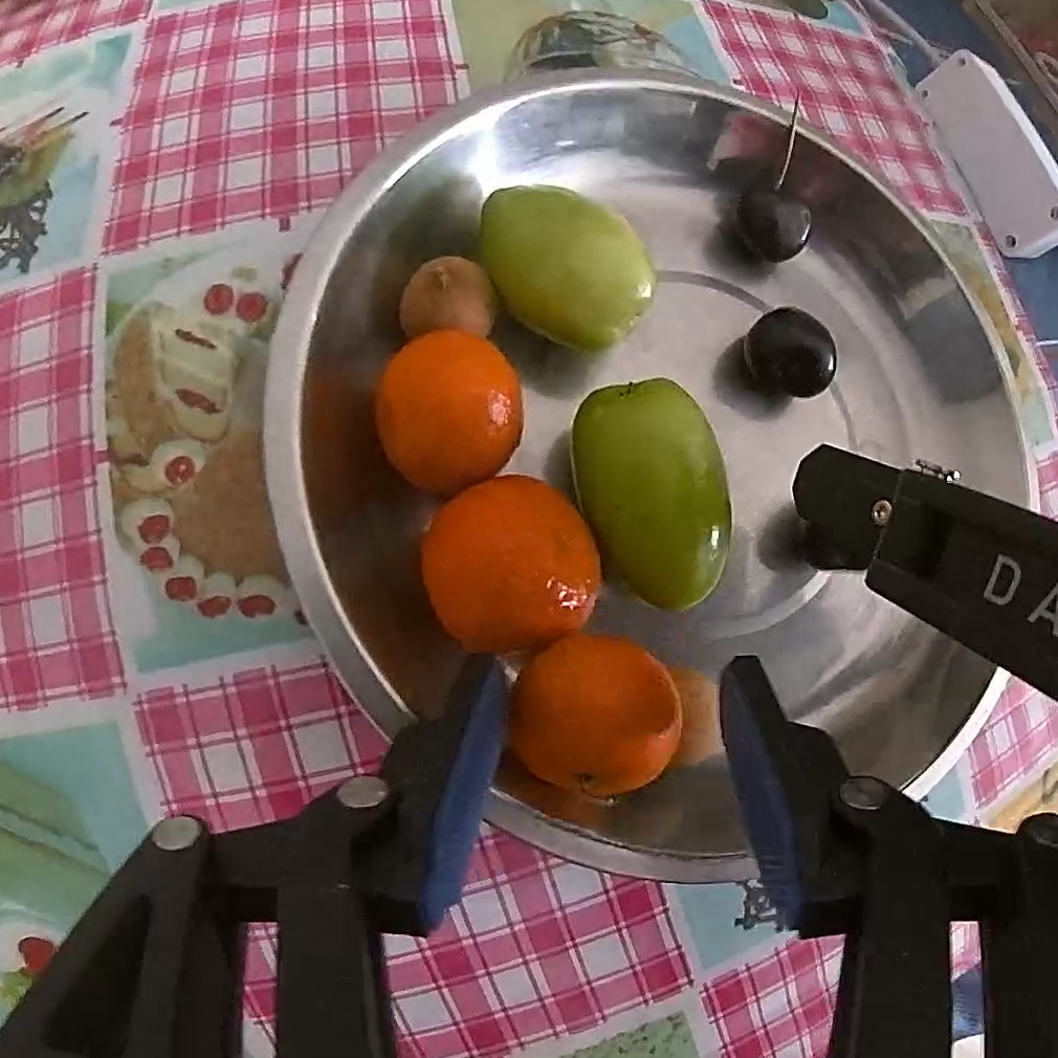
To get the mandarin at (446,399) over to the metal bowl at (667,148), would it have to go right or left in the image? right
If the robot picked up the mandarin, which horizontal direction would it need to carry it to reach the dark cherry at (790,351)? right
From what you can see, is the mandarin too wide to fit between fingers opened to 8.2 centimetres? no
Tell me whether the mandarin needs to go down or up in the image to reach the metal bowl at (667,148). up
